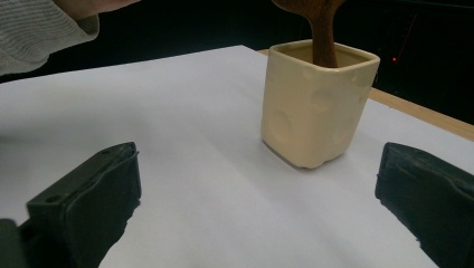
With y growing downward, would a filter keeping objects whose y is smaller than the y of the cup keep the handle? Yes.
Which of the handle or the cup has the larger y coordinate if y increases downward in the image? The cup.
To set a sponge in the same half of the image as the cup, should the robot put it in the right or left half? Right.
